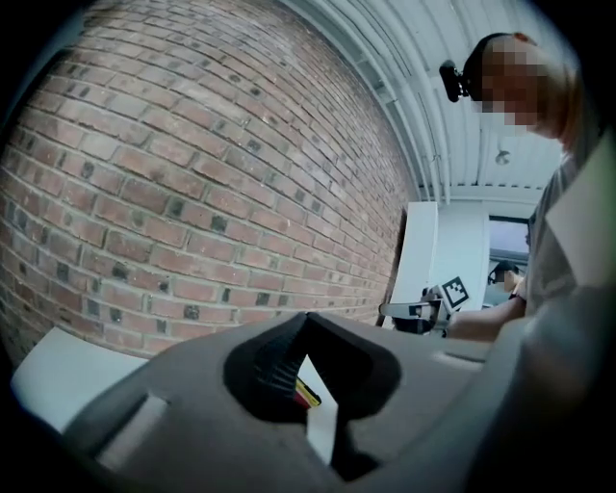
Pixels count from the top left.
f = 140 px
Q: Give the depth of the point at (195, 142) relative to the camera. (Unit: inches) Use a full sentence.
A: Measured from the camera, the point at (195, 142) is 9.9 inches away.
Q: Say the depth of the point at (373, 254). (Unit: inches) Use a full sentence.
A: In this image, the depth of the point at (373, 254) is roughly 35.1 inches.
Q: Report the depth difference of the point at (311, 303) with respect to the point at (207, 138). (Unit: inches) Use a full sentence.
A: The difference in camera distance, the point at (311, 303) minus the point at (207, 138), is 11.8 inches.
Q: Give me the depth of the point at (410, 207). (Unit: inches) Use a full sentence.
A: The camera's distance to the point at (410, 207) comes out to 46.3 inches.
